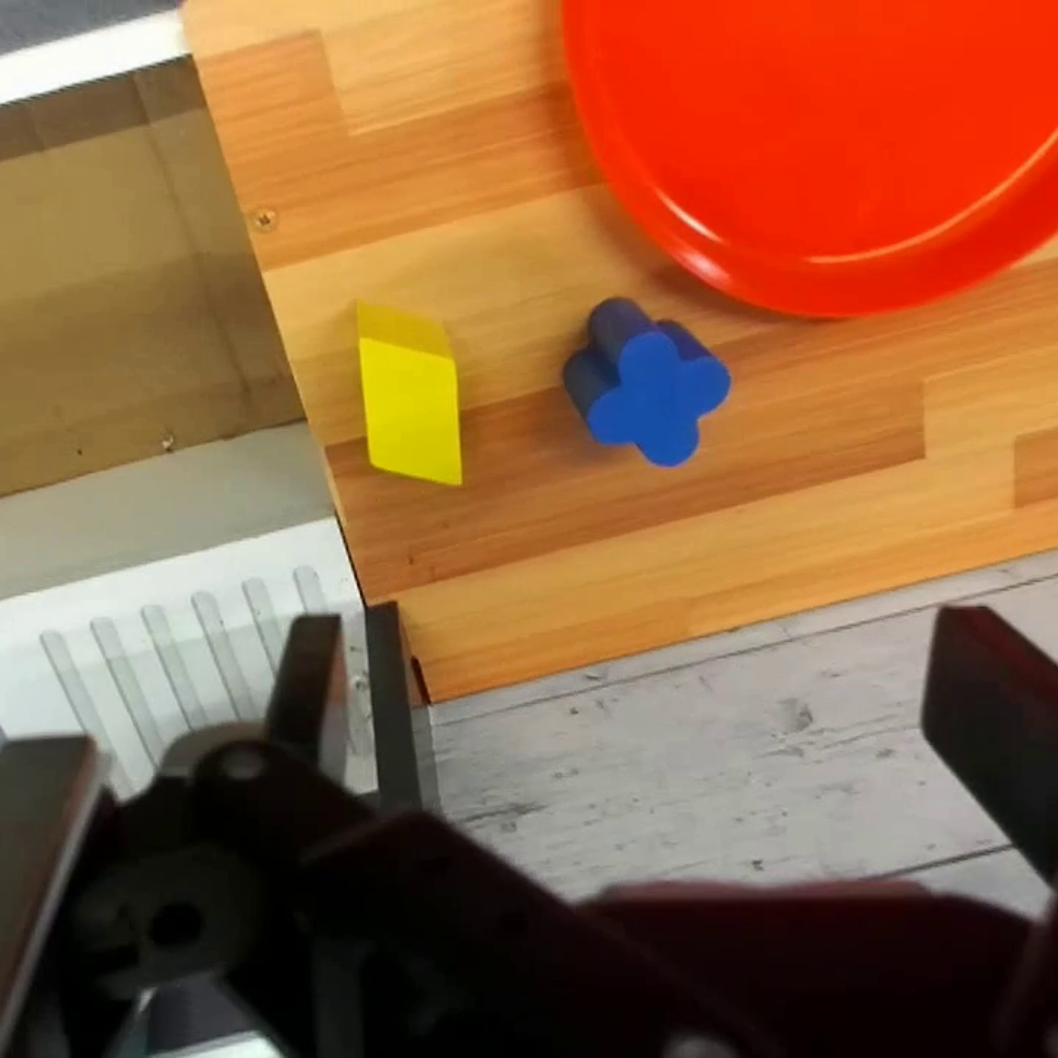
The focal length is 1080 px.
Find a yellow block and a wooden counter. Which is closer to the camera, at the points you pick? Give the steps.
Yellow block: pixel (413, 404), depth ≈ 30.3 cm
Wooden counter: pixel (811, 428), depth ≈ 36.4 cm
Compare the depths: 30.3 < 36.4
Answer: yellow block
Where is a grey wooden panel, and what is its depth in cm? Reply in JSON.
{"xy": [723, 766], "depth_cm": 34.2}
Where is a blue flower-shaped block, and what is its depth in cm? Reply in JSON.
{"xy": [648, 385], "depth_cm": 30.8}
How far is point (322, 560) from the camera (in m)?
0.379
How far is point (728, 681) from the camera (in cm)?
37.7
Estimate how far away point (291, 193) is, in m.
0.315
